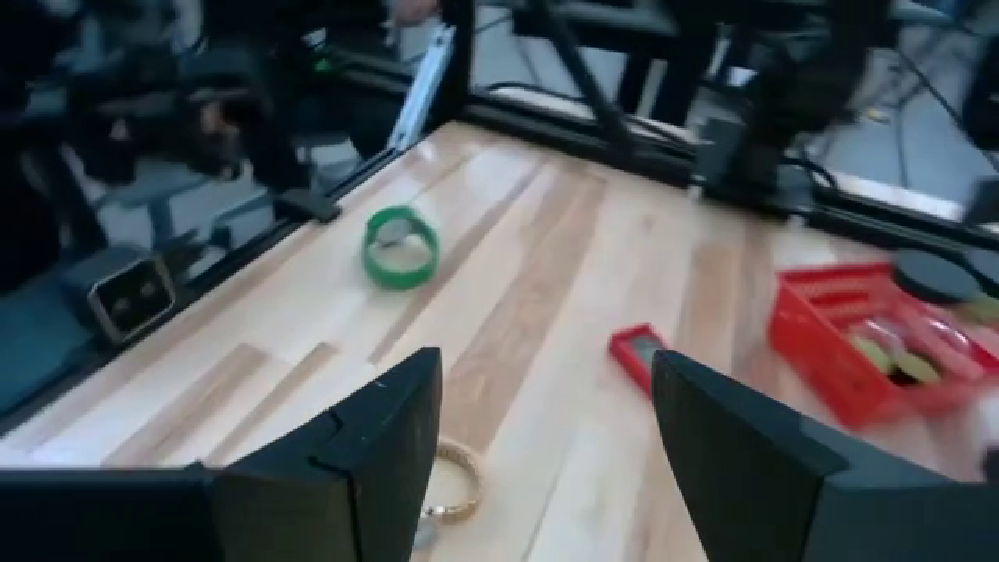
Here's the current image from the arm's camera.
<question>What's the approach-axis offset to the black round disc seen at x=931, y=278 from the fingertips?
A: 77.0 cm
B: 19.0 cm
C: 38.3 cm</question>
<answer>B</answer>
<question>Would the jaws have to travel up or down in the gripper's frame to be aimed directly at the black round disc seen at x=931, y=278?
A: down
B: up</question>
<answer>A</answer>
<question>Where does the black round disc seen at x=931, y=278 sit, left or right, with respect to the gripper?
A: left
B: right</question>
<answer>B</answer>
